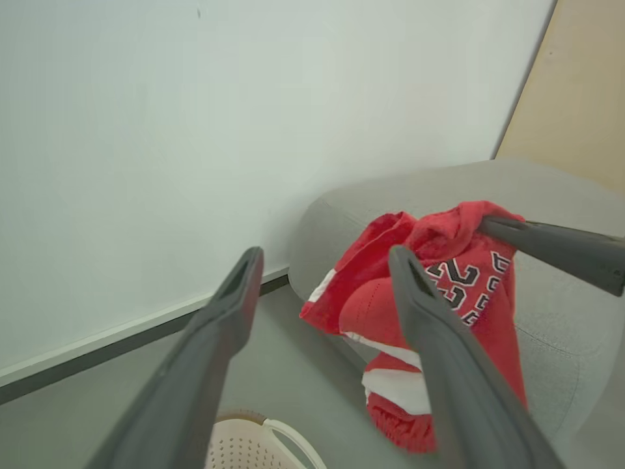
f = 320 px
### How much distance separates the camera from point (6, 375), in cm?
48.1cm

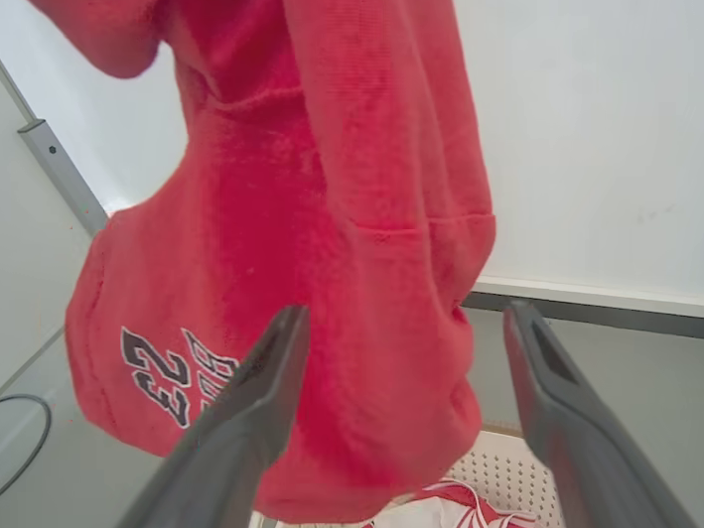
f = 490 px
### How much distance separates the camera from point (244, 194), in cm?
15.5cm

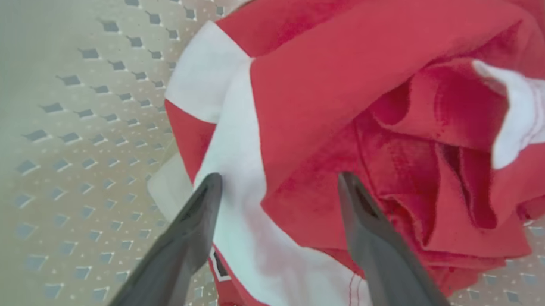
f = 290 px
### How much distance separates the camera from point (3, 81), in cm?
10.4cm

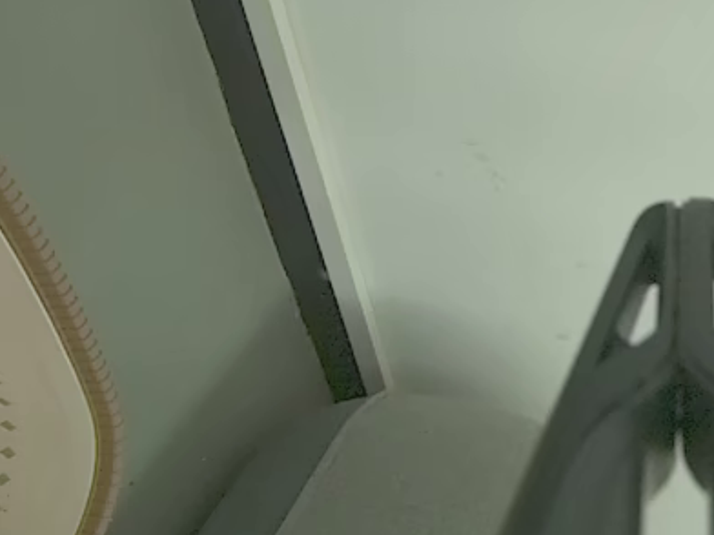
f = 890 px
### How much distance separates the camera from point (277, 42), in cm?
71.0cm

